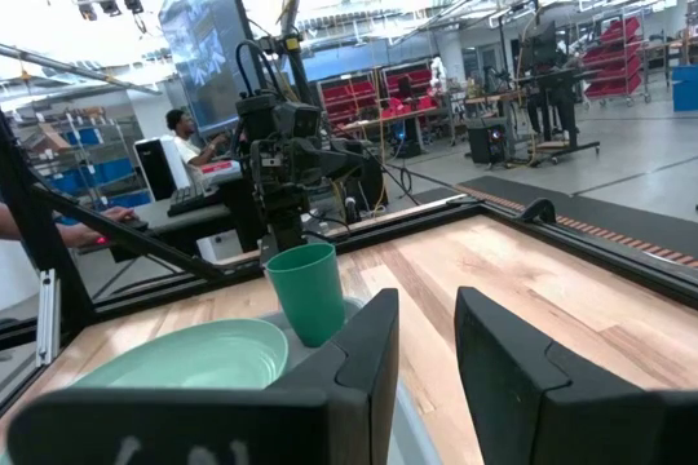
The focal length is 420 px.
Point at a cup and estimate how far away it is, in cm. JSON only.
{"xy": [303, 271], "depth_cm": 44.7}
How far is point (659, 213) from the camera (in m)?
3.313
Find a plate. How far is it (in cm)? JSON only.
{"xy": [225, 354], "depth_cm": 50.2}
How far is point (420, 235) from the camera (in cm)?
81.5
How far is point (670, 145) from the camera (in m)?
5.018
